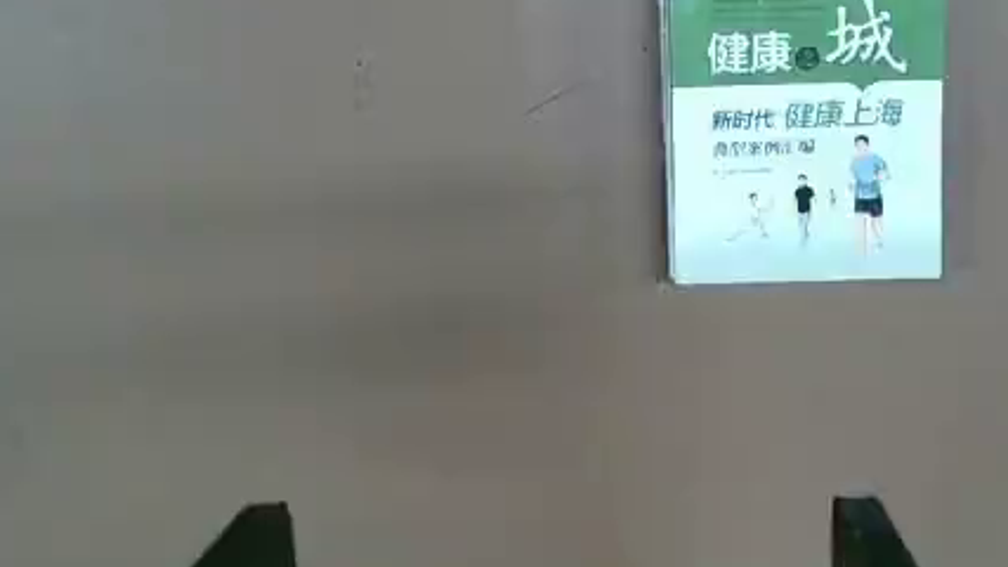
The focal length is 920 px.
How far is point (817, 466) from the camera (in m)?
0.66
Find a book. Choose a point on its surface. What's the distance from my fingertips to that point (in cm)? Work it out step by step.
Where the fingertips would meet: at (571, 504), depth ≈ 15.6 cm
Book: at (799, 3), depth ≈ 56.7 cm
Forward = object depth - fingertip depth = 56.7 - 15.6 = 41.1 cm
Right of the fingertips ≈ 11.9 cm
Down from the fingertips ≈ -16.6 cm
Distance = √(forward² + right² + down²) = √(41.1² + 11.9² + (-16.6)²) = 45.9 cm
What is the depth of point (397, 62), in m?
0.61
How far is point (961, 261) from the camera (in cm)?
63.7
